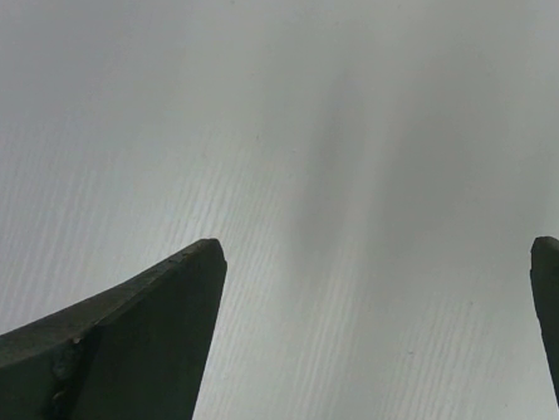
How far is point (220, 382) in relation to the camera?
0.325 metres

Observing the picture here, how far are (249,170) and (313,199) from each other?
0.040 metres

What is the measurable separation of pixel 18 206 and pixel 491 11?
0.975 feet

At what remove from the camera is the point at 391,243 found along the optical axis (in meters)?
0.318

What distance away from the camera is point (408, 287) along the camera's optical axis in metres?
0.317

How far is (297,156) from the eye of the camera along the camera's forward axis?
32.1 centimetres

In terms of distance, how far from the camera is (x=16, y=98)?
13.02 inches

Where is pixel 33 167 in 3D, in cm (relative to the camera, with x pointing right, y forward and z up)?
(-13.4, 33.0, 2.4)

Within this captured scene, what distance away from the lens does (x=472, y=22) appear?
0.313 metres

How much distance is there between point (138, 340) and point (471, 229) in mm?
253

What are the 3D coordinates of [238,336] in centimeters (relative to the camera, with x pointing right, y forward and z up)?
(-2.2, 32.4, -7.2)

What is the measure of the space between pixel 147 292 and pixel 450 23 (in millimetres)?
274

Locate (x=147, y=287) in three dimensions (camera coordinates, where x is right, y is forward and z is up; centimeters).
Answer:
(-2.5, 11.2, -1.5)

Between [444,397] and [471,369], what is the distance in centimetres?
2.4

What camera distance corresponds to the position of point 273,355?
0.323 meters

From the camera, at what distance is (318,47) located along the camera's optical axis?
0.319 meters

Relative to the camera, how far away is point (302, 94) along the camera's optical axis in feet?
1.050

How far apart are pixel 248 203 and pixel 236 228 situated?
16 millimetres
